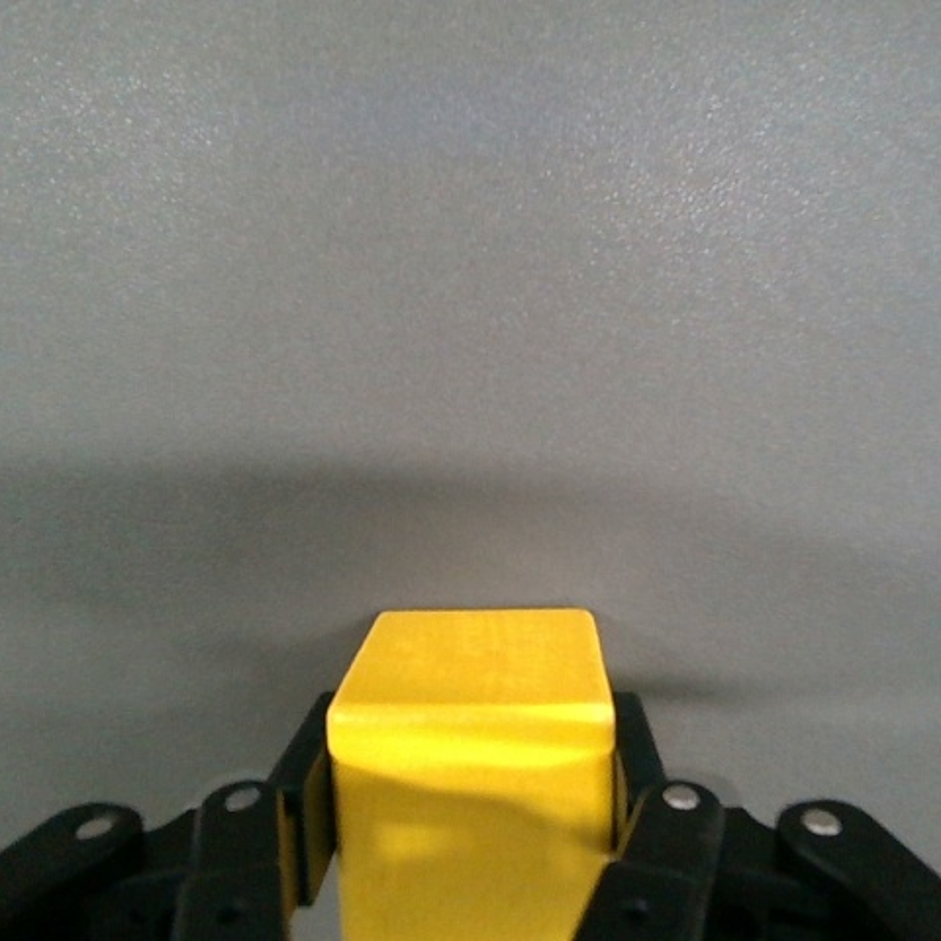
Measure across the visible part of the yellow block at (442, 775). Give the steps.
Real size ≈ 4.7 cm
Edges: (334, 775), (612, 775)
Apparent size = 612 - 334 = 278 px
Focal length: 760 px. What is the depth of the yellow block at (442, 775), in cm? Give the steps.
Distance from the camera = focal length × real size / apparent size = 760 × 4.7 / 278 = 12.8 cm
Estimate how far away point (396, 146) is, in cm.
16.2
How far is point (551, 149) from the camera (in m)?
0.16
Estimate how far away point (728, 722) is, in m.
0.18
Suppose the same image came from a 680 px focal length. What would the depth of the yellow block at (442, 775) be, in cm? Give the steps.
Distance from the camera = focal length × real size / apparent size = 680 × 4.7 / 278 = 11.5 cm
